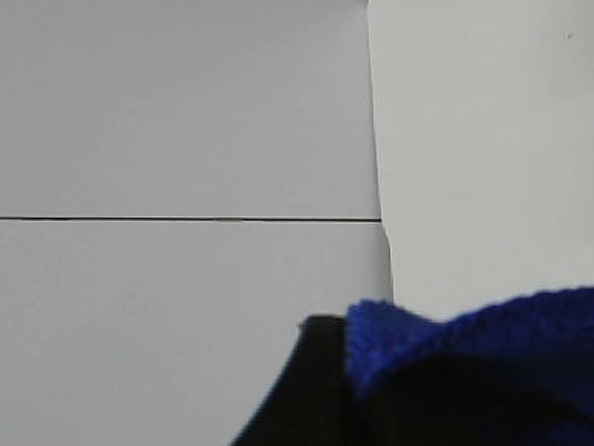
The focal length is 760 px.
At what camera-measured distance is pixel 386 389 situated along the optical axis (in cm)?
9.3

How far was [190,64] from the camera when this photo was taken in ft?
3.649

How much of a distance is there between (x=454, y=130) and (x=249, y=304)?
377 mm

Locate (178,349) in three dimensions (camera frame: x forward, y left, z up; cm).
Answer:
(105.2, 15.8, -16.9)

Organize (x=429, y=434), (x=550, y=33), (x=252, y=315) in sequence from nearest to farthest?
(x=429, y=434)
(x=550, y=33)
(x=252, y=315)

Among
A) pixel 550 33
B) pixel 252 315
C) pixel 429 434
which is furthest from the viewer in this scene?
pixel 252 315

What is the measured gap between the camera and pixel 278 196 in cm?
112.9

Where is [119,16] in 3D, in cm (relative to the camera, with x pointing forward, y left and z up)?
(109.1, 25.3, 29.6)

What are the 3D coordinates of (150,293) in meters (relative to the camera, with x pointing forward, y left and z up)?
(1.051, 0.196, -0.094)

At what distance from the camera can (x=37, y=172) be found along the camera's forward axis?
102.7cm

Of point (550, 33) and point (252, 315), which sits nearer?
point (550, 33)

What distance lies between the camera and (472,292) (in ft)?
3.248

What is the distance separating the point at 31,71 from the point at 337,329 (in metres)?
1.023

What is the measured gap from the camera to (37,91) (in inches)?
41.04

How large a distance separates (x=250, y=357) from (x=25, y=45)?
0.524m

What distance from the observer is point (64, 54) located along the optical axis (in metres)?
1.061

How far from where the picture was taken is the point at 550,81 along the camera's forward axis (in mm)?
832

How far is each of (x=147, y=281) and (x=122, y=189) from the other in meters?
0.130

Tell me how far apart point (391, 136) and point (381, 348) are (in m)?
1.109

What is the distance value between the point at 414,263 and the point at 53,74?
0.575 metres

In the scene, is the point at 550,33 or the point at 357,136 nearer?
the point at 550,33

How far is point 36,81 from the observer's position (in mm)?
1044
